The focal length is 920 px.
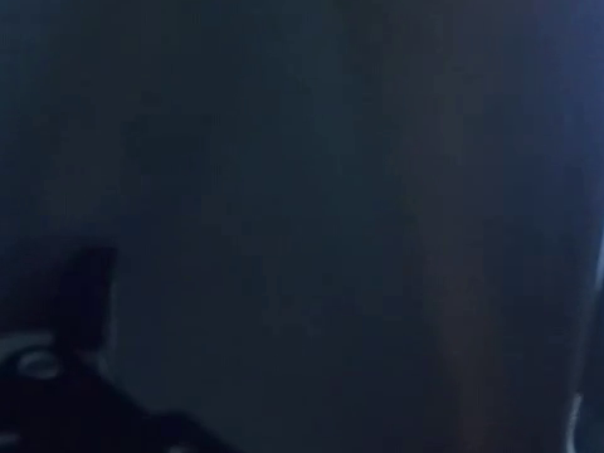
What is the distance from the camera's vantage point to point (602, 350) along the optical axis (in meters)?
0.159

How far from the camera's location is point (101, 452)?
0.094 m

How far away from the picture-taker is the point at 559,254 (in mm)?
164

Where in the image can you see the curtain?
[224,22]

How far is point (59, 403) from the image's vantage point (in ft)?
0.352
